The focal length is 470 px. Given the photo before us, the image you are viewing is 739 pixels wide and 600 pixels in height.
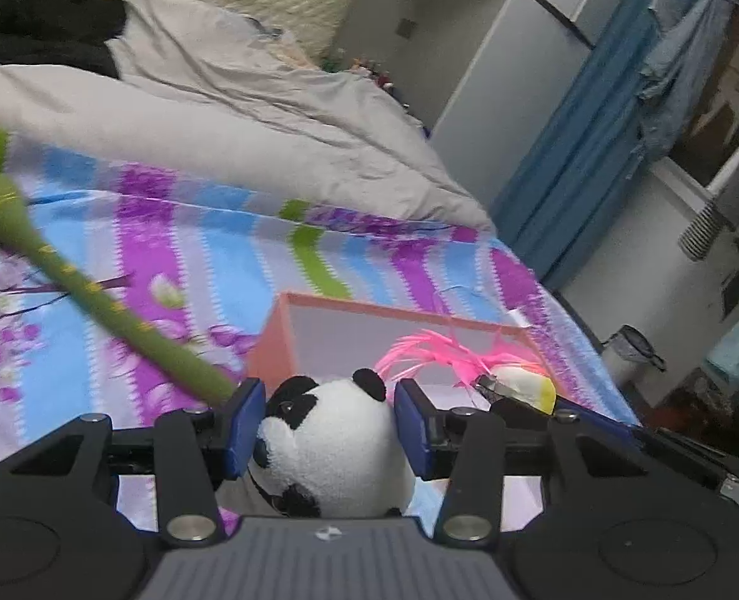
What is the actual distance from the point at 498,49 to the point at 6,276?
1983 millimetres

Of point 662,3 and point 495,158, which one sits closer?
point 662,3

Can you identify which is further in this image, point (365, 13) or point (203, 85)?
point (365, 13)

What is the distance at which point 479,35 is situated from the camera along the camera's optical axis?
5.679ft

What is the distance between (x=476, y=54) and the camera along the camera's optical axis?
5.755ft

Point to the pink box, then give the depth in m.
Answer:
(270, 338), 0.425 m

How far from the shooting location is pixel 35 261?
41.4 centimetres

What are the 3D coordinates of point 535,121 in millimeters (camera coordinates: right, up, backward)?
(885, 923, -2224)

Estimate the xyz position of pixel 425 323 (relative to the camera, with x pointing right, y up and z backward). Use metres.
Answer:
(0.062, -0.026, -0.523)

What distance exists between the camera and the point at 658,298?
2.026 meters

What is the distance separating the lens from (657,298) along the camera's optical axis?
79.76 inches

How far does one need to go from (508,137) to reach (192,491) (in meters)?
2.432

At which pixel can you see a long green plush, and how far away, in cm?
(82,288), 41.9 cm

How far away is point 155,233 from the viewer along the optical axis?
1.825 ft

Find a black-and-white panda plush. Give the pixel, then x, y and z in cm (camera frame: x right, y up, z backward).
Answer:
(332, 444), at (-1.0, -4.3, -13.3)

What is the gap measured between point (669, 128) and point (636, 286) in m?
1.115

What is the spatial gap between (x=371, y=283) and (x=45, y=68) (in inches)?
27.14

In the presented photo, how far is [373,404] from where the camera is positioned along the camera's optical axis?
144 millimetres

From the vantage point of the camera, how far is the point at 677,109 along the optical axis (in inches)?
45.87

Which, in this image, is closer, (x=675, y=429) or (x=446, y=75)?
(x=675, y=429)
